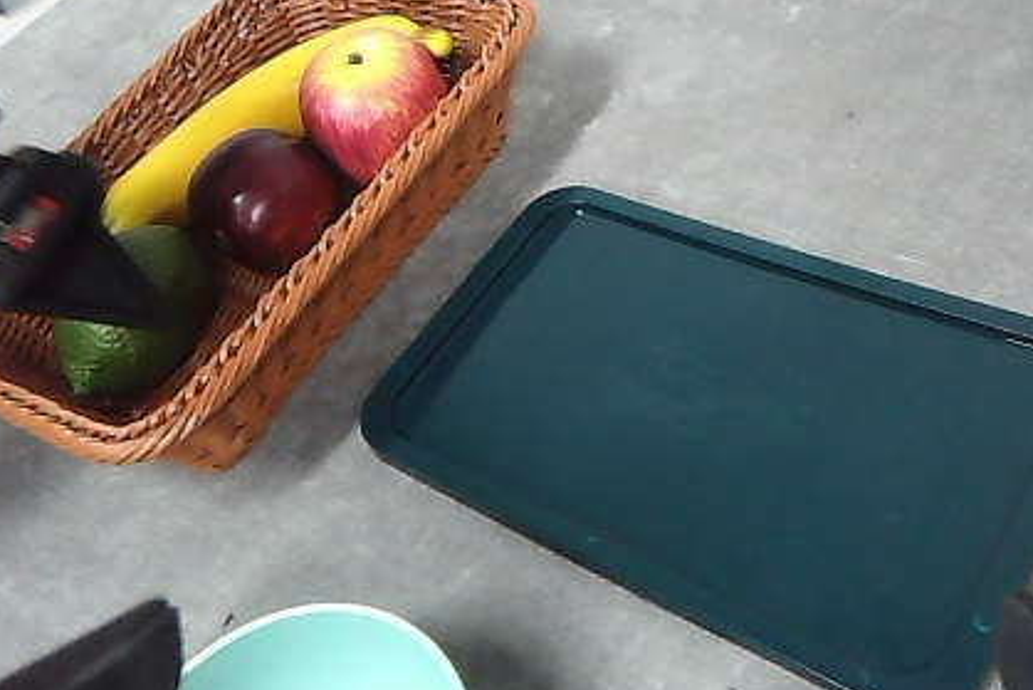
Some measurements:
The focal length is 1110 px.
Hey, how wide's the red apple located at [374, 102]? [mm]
Close to 67 millimeters.
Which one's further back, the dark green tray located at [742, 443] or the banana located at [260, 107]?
Farther: the banana
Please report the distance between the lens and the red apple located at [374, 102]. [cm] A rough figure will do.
Looks like 50 centimeters.
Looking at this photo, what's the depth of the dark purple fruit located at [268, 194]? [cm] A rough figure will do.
49 centimeters from the camera.
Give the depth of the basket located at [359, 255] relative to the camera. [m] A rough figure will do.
Maybe 0.48 meters.
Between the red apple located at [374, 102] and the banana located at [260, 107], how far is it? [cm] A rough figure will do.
Estimated: 8 centimeters.
